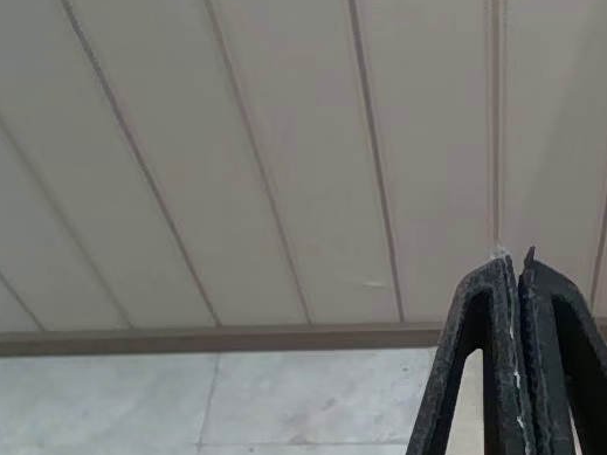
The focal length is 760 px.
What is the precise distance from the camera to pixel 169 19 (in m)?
0.677

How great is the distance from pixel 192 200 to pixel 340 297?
207 millimetres

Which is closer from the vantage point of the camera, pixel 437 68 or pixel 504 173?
pixel 437 68

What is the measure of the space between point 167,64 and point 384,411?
0.451 metres

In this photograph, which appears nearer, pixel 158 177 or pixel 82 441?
pixel 158 177

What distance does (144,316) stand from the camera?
96.9 centimetres

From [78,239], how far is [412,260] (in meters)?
0.362

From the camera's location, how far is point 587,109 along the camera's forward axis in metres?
0.671

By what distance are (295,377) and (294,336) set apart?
5.3 centimetres

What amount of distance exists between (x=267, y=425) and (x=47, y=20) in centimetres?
47.9

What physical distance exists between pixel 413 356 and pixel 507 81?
0.401 meters

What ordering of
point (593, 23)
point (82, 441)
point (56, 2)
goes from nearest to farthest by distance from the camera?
point (593, 23)
point (56, 2)
point (82, 441)

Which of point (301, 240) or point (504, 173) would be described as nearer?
point (504, 173)

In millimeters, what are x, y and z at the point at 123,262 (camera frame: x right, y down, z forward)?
(-196, 42, 902)

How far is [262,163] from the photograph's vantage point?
0.773 meters

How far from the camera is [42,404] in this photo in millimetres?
987

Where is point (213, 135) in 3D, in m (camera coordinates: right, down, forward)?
(-0.080, -0.085, 0.758)

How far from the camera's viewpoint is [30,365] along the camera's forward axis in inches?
40.50

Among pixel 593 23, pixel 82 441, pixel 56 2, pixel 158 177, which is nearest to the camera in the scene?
pixel 593 23

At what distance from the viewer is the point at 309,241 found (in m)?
0.843

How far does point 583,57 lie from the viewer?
0.637 m

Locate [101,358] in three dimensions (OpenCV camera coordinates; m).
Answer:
(-0.251, 0.169, 1.012)

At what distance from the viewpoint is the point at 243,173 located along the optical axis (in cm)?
78.6
